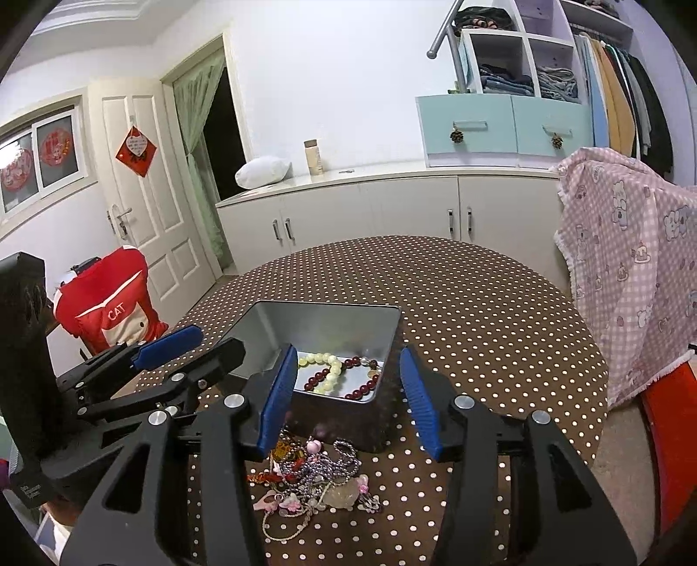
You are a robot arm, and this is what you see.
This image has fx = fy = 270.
In the actual world, the point at column 325, row 357 is how far from the rectangular grey metal tin near column 325, row 325, in centimeters? A rough figure will do.
=> Approximately 3 cm
Please identify which of the point at column 400, row 103 and the rectangular grey metal tin near column 325, row 325 is nearest the camera.
=> The rectangular grey metal tin near column 325, row 325
Report the point-to-point distance between the point at column 345, row 486 and the point at column 279, row 241. Answer in centimeters. A rough figure will do.
=> Approximately 116 cm
Guess how far the point at column 238, row 79 is from the lens. Answer in centimeters. A rough figure will do.
=> Approximately 125 cm
Determine the distance from the point at column 288, row 197 to the point at column 400, row 103. Answer in centimeters. A rough figure will do.
=> Approximately 74 cm
How far apart are the point at column 355, row 295 and the point at column 238, row 79 in real space, point to point, in centimeters? A rough figure will do.
=> Approximately 176 cm
What's the camera depth reading for the point at column 279, row 241, in centimeters? A rough figure will do.
=> Approximately 120 cm
